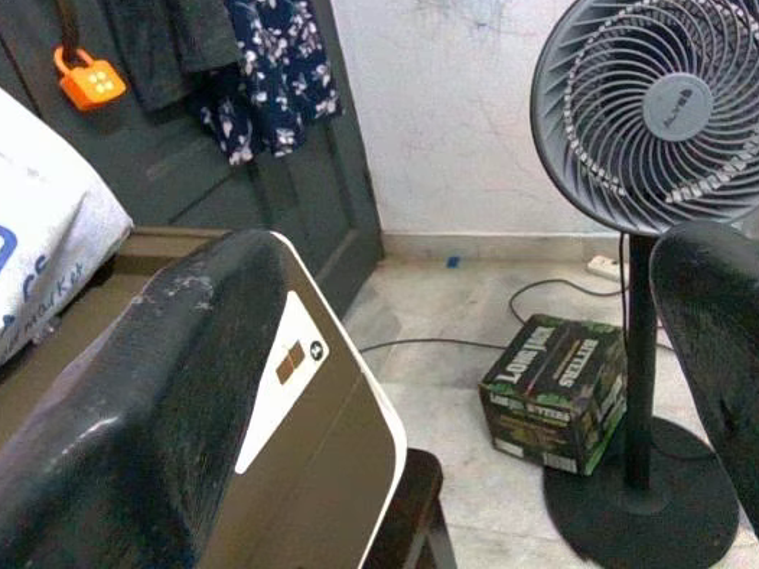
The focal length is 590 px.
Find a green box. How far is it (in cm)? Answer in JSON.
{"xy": [554, 392], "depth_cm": 91.2}
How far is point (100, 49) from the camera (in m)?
0.757
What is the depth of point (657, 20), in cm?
52.2
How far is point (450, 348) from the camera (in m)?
1.223
